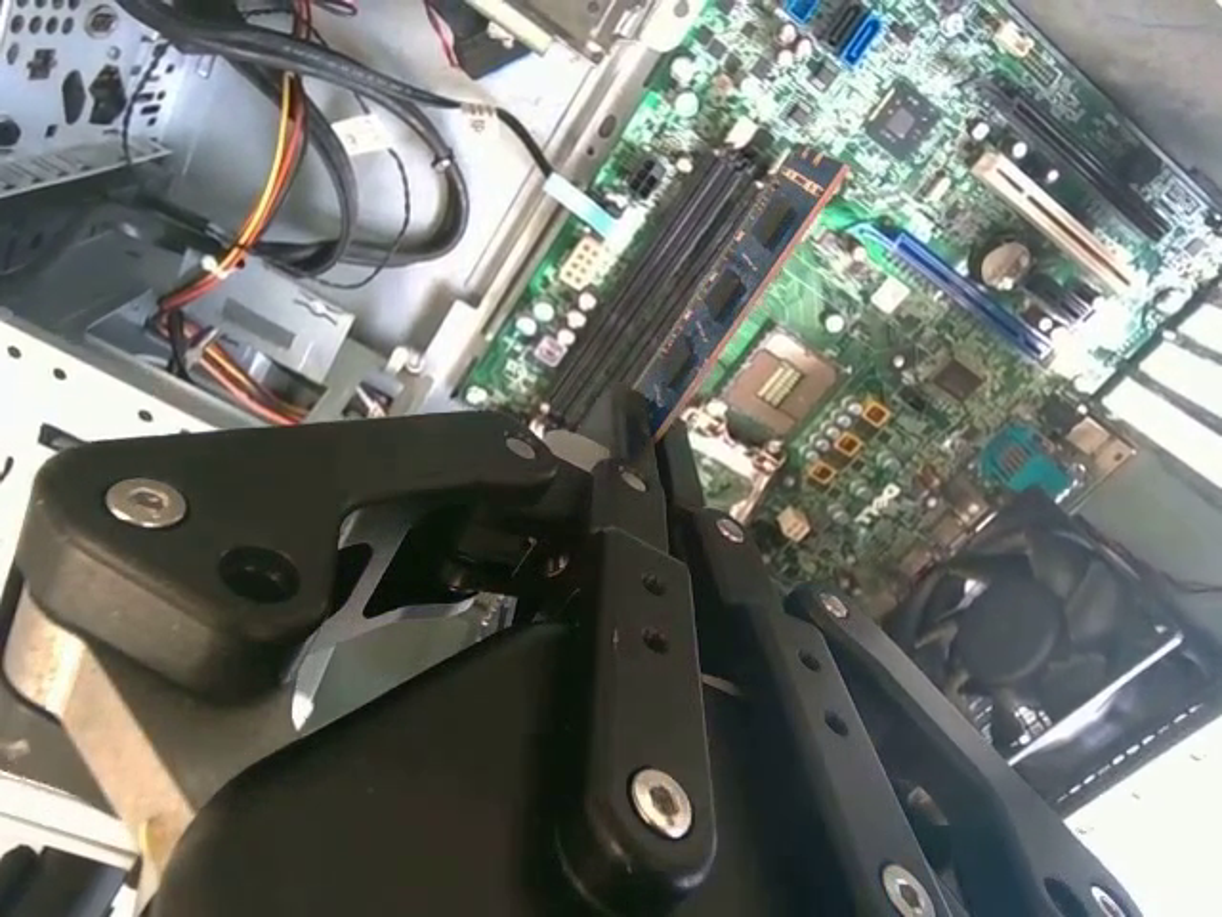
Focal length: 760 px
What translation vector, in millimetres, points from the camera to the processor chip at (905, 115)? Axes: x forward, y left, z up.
288, -114, 131

